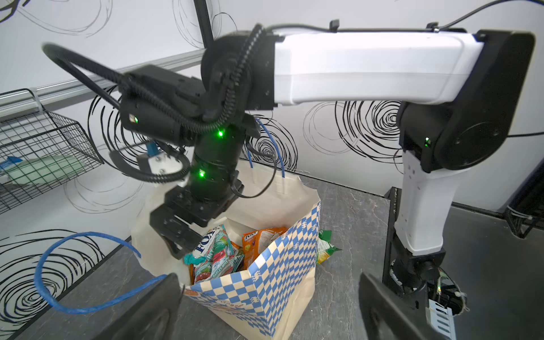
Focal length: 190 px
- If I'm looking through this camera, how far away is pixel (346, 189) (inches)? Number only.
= 27.3
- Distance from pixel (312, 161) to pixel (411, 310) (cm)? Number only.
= 74.6
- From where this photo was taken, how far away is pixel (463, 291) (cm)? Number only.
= 42.0
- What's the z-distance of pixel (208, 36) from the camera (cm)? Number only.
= 71.7
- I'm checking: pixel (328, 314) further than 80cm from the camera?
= No
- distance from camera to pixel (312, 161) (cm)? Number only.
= 79.7
